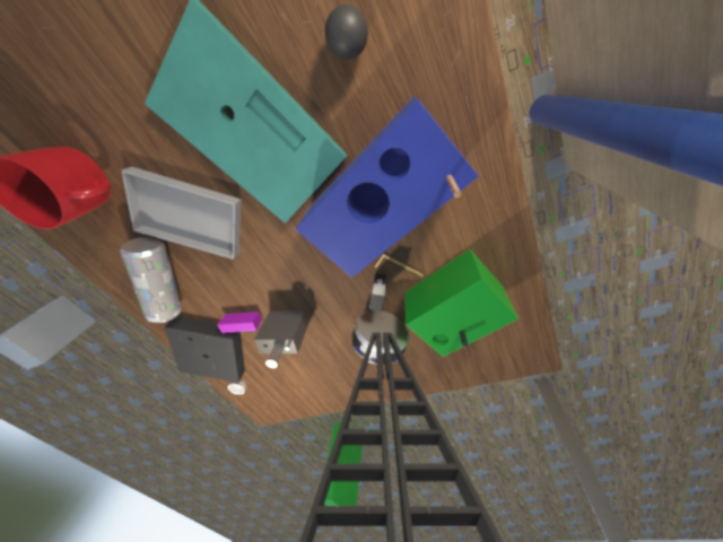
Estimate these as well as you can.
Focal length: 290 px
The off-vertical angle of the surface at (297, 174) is 90 degrees.
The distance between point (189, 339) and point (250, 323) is 13.5 cm.
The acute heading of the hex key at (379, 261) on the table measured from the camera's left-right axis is 28 degrees.
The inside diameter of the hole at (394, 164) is 3.0 cm.
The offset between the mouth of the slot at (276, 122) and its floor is 0.4 cm.
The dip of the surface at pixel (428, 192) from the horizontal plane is 0 degrees.
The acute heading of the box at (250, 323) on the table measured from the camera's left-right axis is 10 degrees.
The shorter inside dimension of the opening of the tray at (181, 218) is 8.5 cm.
